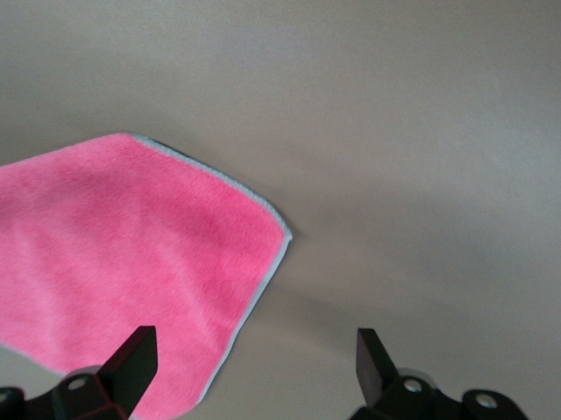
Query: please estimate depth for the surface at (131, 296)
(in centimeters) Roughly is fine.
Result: approximately 27 cm
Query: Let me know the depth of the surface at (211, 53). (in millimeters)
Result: approximately 221 mm
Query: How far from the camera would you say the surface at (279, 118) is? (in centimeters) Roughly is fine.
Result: approximately 23 cm
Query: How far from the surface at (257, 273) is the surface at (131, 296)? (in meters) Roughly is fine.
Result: approximately 0.11 m
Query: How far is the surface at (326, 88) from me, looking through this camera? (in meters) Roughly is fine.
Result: approximately 0.22 m
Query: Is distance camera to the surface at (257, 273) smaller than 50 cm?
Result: yes
